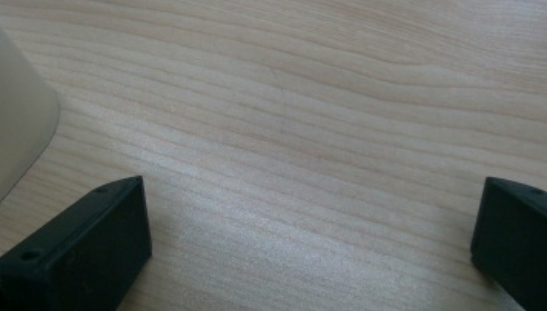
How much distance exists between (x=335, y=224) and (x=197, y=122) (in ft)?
0.211

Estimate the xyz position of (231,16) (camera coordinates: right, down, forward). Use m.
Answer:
(-0.019, -0.064, 0.156)

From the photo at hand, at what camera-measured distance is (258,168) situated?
0.120m

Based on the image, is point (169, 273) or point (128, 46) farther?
point (128, 46)

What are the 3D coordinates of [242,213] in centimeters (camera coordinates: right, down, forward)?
(-1.0, 1.9, 11.2)

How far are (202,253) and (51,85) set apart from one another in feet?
0.318

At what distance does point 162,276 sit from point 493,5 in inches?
7.34

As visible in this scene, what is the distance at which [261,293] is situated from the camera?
100 mm

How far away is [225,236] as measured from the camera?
0.108 m

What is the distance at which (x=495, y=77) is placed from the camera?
137mm

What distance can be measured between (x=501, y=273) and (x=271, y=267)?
0.202 ft

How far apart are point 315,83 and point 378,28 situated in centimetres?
4.4

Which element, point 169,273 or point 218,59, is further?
point 218,59

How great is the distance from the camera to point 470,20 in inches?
6.00

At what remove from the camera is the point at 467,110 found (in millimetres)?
130

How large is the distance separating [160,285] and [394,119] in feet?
0.333

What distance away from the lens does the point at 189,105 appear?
0.437ft

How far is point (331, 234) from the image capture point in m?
0.108

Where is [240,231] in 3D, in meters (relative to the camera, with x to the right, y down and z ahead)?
(-0.011, 0.025, 0.109)

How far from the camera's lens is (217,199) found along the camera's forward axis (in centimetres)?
11.5
